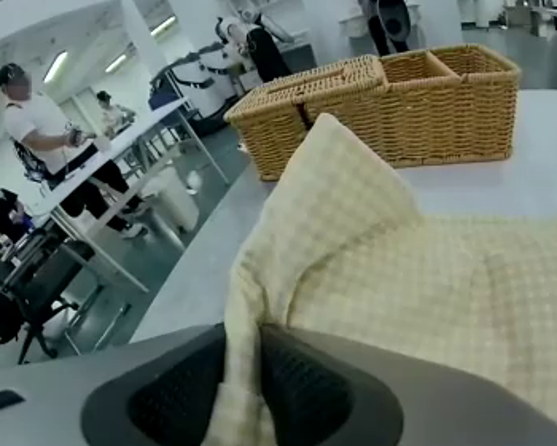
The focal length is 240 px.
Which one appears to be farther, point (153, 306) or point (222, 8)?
point (222, 8)

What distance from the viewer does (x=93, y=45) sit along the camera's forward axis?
319.7 centimetres

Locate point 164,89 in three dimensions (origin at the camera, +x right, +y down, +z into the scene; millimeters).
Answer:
(-1470, -1757, 2675)

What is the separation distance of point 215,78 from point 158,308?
144.54 inches

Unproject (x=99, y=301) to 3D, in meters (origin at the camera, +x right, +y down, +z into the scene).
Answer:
(-1.281, 0.595, 1.427)

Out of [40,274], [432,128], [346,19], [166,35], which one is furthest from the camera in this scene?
[166,35]

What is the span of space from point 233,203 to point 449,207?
0.807 feet

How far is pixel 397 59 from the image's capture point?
0.857 ft

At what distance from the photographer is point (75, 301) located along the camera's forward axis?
1486 mm

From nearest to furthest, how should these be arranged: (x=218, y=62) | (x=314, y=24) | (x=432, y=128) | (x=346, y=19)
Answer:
(x=432, y=128) → (x=346, y=19) → (x=314, y=24) → (x=218, y=62)

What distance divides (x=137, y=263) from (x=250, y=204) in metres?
1.657

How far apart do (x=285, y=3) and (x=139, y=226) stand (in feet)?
10.768

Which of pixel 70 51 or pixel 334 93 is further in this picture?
pixel 70 51

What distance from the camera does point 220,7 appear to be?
100.46 inches

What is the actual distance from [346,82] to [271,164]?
13.3cm

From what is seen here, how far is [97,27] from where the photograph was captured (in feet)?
8.687

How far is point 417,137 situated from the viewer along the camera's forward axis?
0.221 metres

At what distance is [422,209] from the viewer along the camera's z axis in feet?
0.668

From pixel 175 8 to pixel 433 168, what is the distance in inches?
183.53

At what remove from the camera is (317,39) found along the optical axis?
2.776 m

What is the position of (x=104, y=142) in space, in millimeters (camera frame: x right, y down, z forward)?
(-1016, -470, 1148)

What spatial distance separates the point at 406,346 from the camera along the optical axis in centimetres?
10.9

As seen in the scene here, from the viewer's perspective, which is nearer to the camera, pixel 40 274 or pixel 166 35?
pixel 40 274
